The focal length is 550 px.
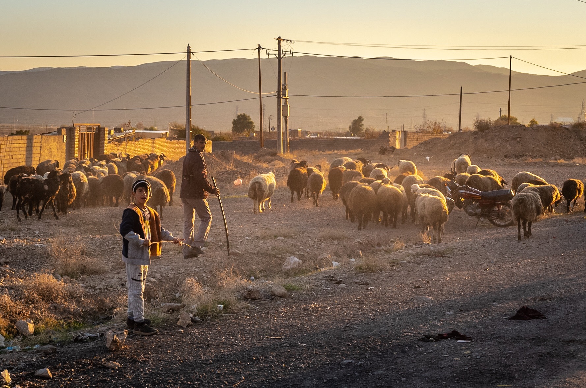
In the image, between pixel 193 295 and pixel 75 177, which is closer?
pixel 193 295

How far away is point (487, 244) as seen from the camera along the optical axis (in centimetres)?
1170

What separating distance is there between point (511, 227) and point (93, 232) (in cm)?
1047

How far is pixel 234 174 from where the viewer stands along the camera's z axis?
24.9 metres

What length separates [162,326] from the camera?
677 centimetres

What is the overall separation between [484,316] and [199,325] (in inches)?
139

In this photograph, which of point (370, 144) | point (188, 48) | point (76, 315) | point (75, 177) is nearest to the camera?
point (76, 315)

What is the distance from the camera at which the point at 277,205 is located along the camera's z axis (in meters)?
18.2

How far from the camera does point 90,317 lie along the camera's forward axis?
7.59 meters

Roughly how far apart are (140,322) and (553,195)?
471 inches

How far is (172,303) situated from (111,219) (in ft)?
23.5

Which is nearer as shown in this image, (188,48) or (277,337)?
(277,337)

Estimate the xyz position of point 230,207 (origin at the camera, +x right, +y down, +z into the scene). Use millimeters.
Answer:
(-2045, 436, 17859)

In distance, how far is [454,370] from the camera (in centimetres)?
510

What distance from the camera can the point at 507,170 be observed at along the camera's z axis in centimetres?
2784

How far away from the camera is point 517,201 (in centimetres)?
1184

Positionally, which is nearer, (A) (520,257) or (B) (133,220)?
(B) (133,220)

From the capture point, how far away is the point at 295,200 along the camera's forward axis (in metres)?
19.4

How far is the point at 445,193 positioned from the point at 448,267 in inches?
301

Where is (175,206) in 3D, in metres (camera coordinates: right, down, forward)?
(-3.92, 0.40, 18.20)

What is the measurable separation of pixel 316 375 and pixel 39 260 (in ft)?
21.5

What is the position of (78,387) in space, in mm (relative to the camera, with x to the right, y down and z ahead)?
(-1966, 1774, 5004)

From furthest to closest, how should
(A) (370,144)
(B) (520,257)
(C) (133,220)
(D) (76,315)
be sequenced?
(A) (370,144) > (B) (520,257) > (D) (76,315) > (C) (133,220)
